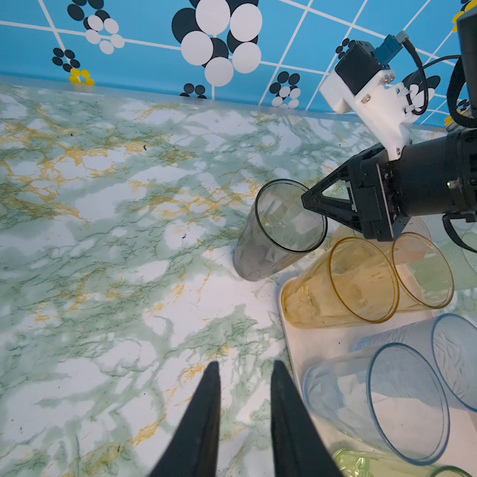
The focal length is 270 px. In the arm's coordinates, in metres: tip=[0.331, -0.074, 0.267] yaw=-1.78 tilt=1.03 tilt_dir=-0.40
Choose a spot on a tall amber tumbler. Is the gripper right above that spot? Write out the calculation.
Tall amber tumbler: pixel (324, 299)
Spot straight below the gripper: (176, 386)
Gap right in the picture ≈ 0.126 m
Gap up in the picture ≈ 0.069 m
Picture right, in the arm's axes = (cos(yaw), sin(yaw)) = (cos(-1.78), sin(-1.78)) = (-0.208, -0.978)
Picture up, in the arm's axes = (-sin(yaw), cos(yaw)) = (0.978, -0.208)
Move = gap right · picture right + gap up · picture up = 0.126 · (-0.208, -0.978) + 0.069 · (0.978, -0.208) = (0.041, -0.138) m
Goal = tip + move = (0.331, -0.074) + (0.041, -0.138) = (0.372, -0.212) m
Distance to move = √(0.041² + (-0.138)²) = 0.144 m
Lined up (within 0.02 m)? 0.144 ≥ 0.02, so no
